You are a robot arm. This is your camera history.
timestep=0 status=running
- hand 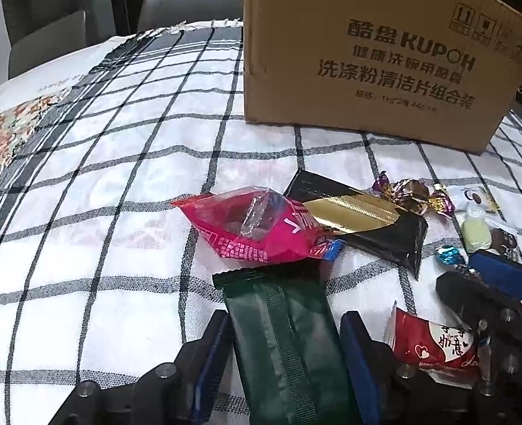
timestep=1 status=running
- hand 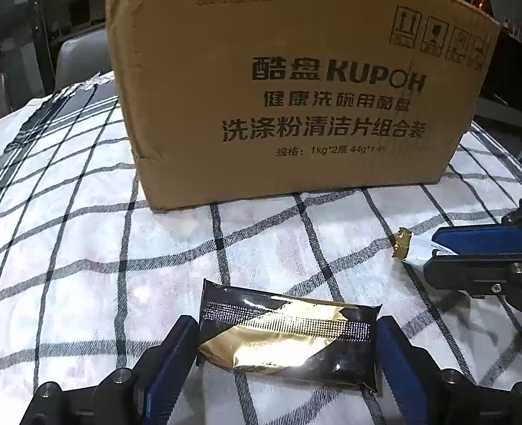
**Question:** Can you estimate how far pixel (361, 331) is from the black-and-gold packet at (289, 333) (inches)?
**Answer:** 1.2 inches

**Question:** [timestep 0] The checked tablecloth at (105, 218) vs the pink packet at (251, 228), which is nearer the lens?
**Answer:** The pink packet

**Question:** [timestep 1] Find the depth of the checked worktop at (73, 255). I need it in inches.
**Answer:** 6.1 inches

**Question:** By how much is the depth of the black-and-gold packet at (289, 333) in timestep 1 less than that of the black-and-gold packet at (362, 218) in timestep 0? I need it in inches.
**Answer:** 1.6 inches

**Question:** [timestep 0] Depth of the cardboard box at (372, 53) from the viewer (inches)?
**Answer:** 6.4 inches

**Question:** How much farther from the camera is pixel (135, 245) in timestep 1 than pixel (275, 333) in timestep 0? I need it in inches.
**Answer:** 2.1 inches

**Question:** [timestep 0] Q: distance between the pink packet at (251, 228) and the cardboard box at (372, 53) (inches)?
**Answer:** 5.8 inches

